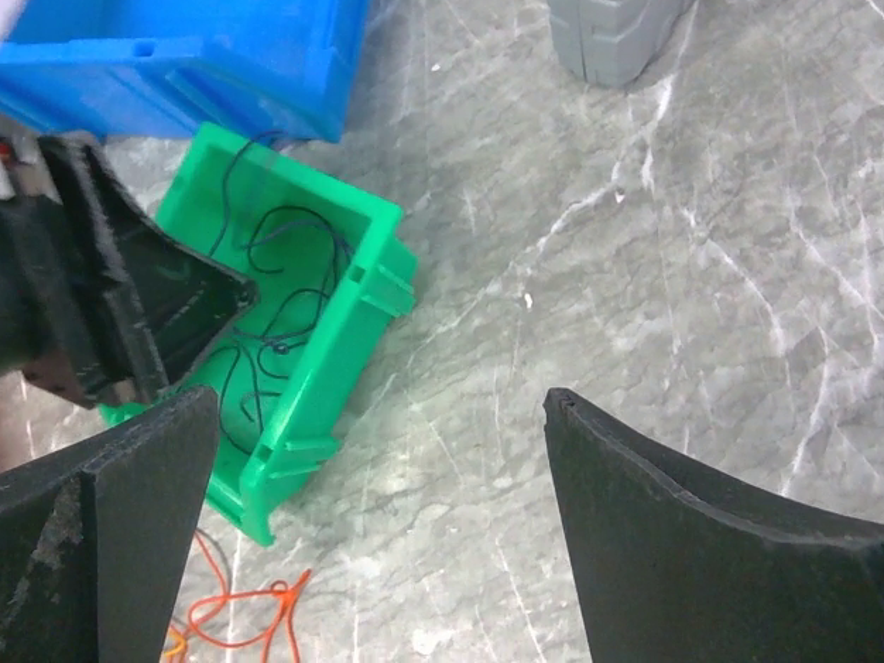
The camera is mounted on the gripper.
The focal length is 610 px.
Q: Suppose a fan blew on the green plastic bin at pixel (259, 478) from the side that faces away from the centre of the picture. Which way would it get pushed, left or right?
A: Right.
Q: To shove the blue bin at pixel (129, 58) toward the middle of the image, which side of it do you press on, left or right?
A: Left.
